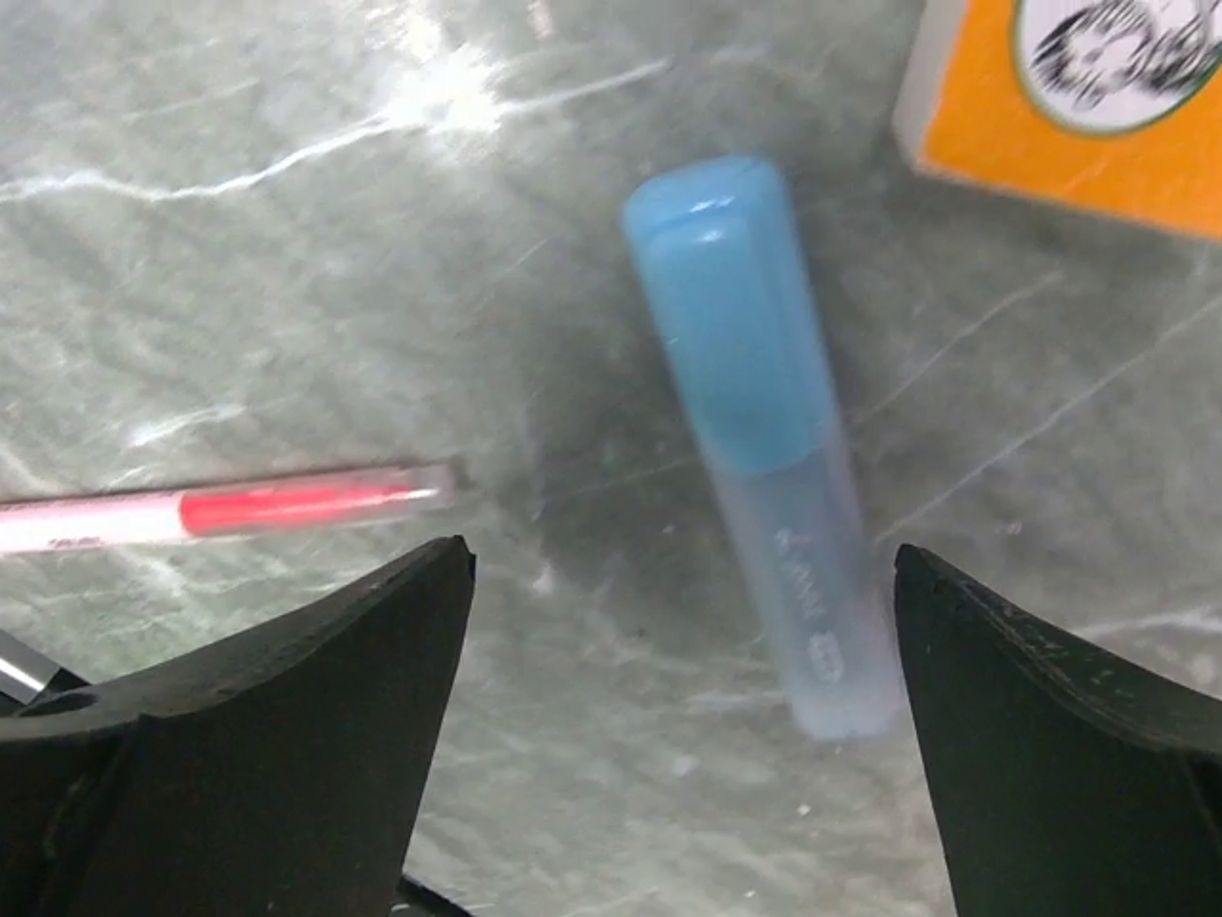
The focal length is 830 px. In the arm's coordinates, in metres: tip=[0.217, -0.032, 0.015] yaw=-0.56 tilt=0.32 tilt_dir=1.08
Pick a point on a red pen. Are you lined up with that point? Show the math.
Red pen: pixel (174, 511)
Spot straight below the gripper: (683, 523)
Error right in the image ~ -0.096 m
Error up in the image ~ 0.003 m
Image right, in the arm's axes = (cos(yaw), sin(yaw)) = (cos(-0.56), sin(-0.56)) = (0.847, -0.531)
Image up, in the arm's axes = (-sin(yaw), cos(yaw)) = (0.531, 0.847)
Move = error right * image right + error up * image up = -0.096 * (0.847, -0.531) + 0.003 * (0.531, 0.847) = (-0.080, 0.054) m
New position = tip + move = (0.217, -0.032) + (-0.080, 0.054) = (0.137, 0.022) m
Distance to move = sqrt((-0.080)**2 + 0.054**2) = 0.097 m
Lined up (within 0.02 m)? 0.097 >= 0.02, so no
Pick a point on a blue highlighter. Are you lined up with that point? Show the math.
Blue highlighter: pixel (768, 442)
Spot straight below the gripper: (683, 523)
Error right in the image ~ 0.015 m
Error up in the image ~ 0.029 m
Image right, in the arm's axes = (cos(yaw), sin(yaw)) = (cos(-0.56), sin(-0.56)) = (0.847, -0.531)
Image up, in the arm's axes = (-sin(yaw), cos(yaw)) = (0.531, 0.847)
Move = error right * image right + error up * image up = 0.015 * (0.847, -0.531) + 0.029 * (0.531, 0.847) = (0.028, 0.017) m
New position = tip + move = (0.217, -0.032) + (0.028, 0.017) = (0.245, -0.015) m
Distance to move = sqrt(0.028**2 + 0.017**2) = 0.033 m
Lined up (within 0.02 m)? 0.033 >= 0.02, so no
